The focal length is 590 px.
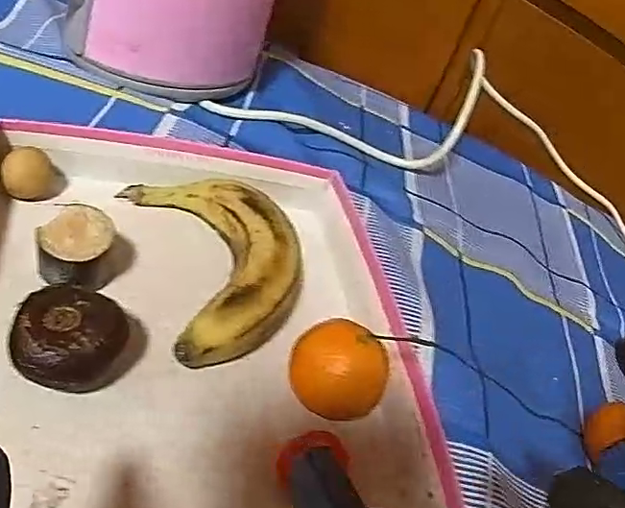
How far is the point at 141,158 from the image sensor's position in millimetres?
291

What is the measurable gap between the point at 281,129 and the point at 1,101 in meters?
0.18

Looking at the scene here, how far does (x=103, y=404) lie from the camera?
7.83 inches

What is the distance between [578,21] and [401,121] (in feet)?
0.72

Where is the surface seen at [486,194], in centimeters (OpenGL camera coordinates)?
(14.6, 5.0, -47.6)

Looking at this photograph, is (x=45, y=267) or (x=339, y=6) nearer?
(x=45, y=267)

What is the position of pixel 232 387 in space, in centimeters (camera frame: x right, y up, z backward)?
(-3.1, -5.3, -22.9)

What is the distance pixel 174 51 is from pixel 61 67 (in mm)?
77

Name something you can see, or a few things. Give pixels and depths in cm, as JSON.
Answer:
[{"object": "pink-rimmed tray", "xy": [186, 446], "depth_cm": 20.2}]

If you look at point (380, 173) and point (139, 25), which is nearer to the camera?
point (139, 25)

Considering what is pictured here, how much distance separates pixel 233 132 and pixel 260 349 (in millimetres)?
177

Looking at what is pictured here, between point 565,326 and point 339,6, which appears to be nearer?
point 565,326

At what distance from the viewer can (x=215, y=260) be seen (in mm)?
279

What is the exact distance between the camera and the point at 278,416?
9.00 inches

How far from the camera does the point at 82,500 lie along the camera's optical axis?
170 millimetres

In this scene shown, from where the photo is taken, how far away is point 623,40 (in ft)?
1.65

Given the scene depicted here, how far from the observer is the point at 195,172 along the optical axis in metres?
0.30

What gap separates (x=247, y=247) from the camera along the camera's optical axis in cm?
26.5
